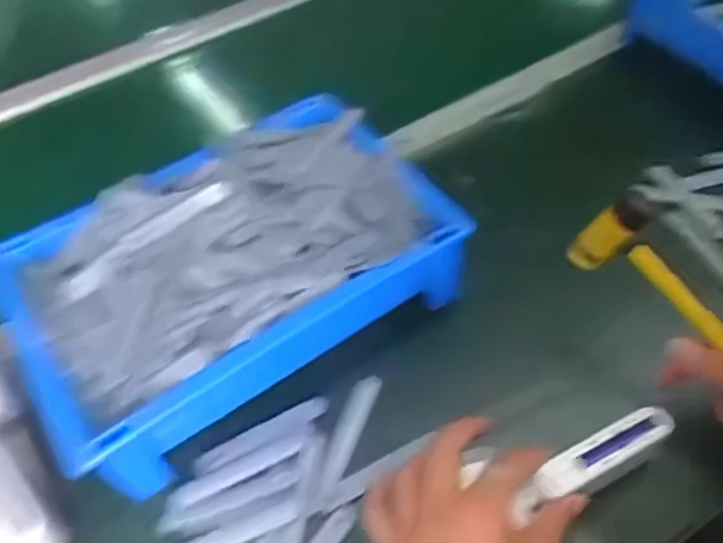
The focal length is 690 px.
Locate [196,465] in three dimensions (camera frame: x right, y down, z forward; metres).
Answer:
(-0.116, 0.137, 0.497)

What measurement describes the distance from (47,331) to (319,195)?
0.214 m

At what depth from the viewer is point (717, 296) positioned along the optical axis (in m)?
0.541

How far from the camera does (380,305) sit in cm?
52.0

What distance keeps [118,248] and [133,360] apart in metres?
0.100

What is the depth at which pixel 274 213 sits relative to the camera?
529 mm

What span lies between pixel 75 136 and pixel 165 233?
0.592 meters

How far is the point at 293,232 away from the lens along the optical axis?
1.722 feet

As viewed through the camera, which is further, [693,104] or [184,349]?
[693,104]

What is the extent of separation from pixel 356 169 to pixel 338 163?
0.058 feet

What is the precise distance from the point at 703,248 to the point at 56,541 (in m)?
0.536

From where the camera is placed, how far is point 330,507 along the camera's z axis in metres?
0.464

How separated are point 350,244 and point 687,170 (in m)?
0.345

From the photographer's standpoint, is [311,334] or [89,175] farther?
[89,175]

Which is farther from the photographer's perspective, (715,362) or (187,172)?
(187,172)

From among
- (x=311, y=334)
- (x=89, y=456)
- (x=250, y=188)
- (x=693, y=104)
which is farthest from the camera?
(x=693, y=104)

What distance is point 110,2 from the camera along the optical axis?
2.272 m

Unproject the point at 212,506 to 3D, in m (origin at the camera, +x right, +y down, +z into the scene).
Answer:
(-0.101, 0.159, 0.477)

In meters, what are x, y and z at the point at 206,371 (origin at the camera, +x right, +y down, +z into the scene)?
(-0.100, 0.065, 0.456)

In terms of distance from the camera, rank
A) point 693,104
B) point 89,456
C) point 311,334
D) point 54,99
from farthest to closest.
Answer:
point 54,99
point 693,104
point 311,334
point 89,456

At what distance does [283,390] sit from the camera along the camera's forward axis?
0.530m

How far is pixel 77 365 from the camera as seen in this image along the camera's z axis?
1.524 feet

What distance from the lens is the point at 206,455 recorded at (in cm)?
50.2
